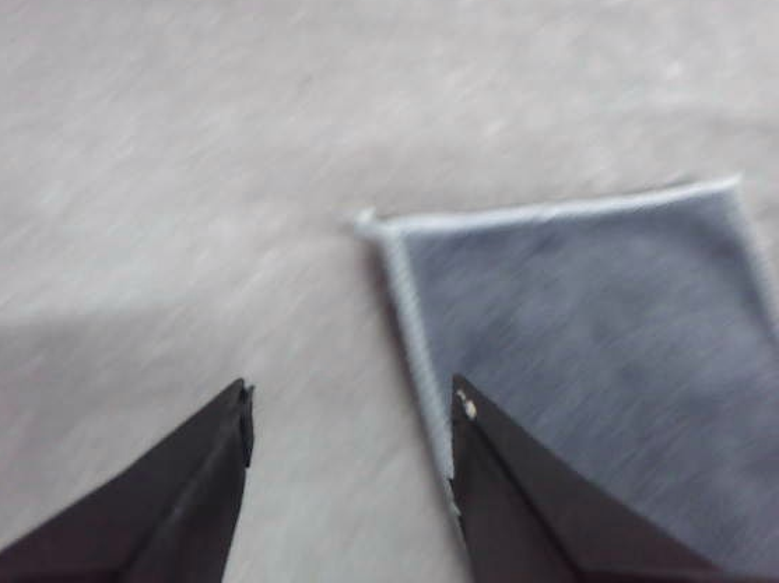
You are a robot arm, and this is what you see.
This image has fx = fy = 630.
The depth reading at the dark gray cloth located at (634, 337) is 321 millimeters.
